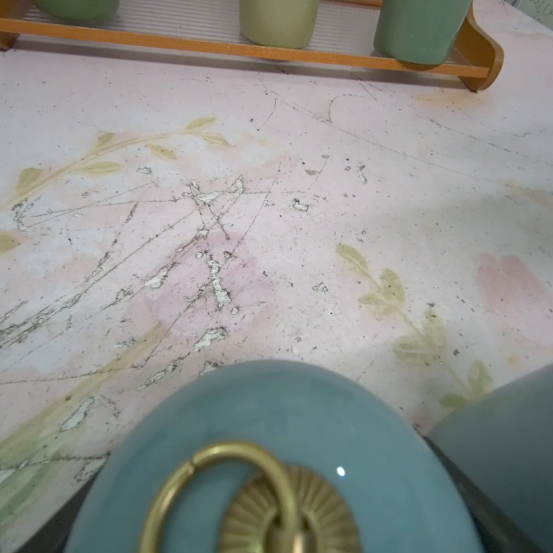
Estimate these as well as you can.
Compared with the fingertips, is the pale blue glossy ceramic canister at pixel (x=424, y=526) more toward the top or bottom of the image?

bottom

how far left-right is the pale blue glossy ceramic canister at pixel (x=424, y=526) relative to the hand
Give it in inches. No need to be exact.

1 inch right

